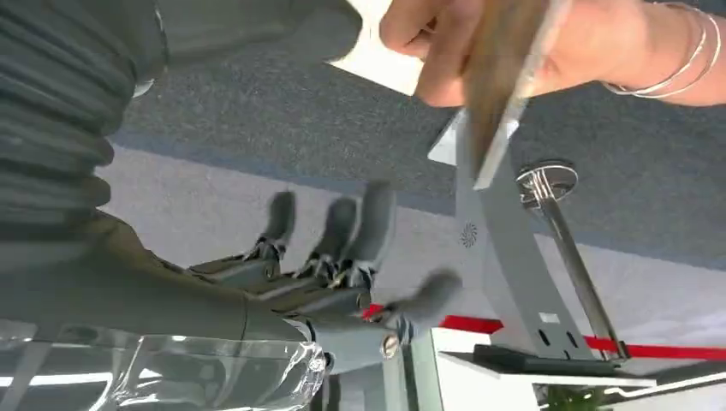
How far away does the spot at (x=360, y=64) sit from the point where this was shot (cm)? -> About 50.9 cm.
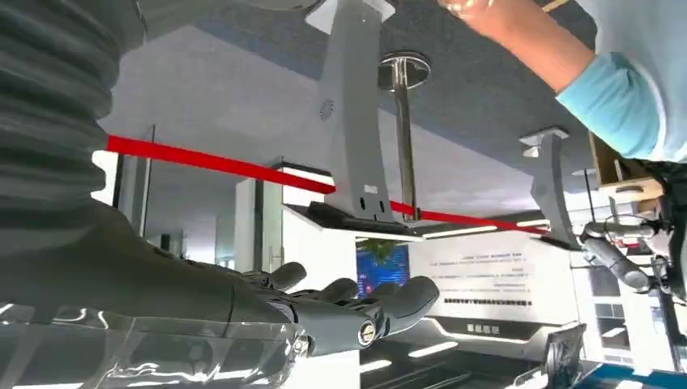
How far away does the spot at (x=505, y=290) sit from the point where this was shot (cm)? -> About 712.4 cm.
